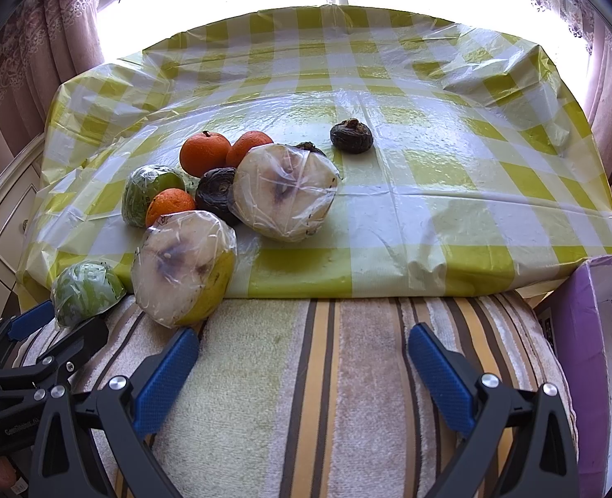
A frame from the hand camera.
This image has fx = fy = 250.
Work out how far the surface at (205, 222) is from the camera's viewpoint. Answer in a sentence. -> Looking through the camera, the surface at (205, 222) is about 12.1 centimeters away.
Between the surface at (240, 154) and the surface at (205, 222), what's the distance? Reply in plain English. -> Straight-line distance, the surface at (240, 154) to the surface at (205, 222): 7.3 centimeters.
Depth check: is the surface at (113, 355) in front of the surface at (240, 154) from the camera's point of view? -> Yes
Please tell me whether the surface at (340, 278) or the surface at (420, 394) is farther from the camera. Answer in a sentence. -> Out of the surface at (340, 278) and the surface at (420, 394), the one further from the camera is the surface at (340, 278).
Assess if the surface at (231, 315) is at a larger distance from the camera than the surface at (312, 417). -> Yes
